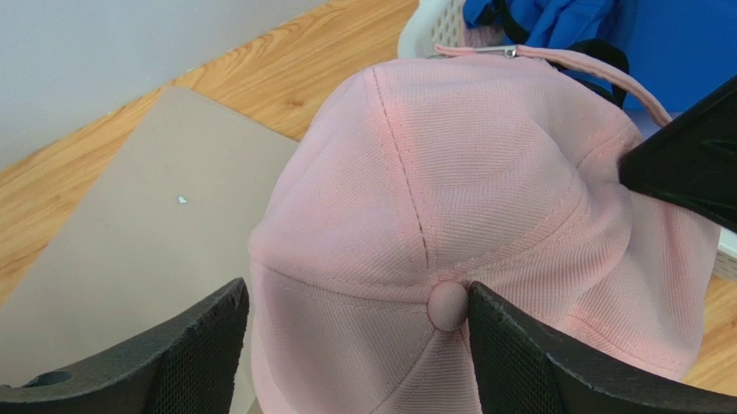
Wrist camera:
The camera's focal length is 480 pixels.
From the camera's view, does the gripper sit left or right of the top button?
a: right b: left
b
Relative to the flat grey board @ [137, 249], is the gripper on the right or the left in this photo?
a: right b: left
a
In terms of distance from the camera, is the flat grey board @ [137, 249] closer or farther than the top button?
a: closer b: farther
b
